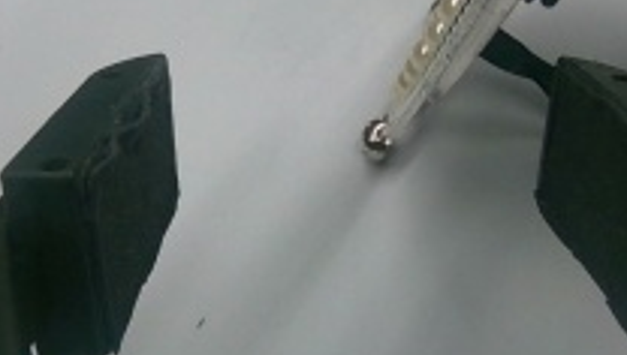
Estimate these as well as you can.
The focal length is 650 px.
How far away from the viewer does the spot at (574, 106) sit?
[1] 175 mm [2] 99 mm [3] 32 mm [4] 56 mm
2
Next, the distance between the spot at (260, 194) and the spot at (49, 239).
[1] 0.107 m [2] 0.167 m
1
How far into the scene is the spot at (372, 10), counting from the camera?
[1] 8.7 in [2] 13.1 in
1
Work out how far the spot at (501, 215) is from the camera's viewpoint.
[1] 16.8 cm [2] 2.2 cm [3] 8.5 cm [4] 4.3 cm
1
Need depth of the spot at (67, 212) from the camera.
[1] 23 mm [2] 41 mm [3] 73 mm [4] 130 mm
3
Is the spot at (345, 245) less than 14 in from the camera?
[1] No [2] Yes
2
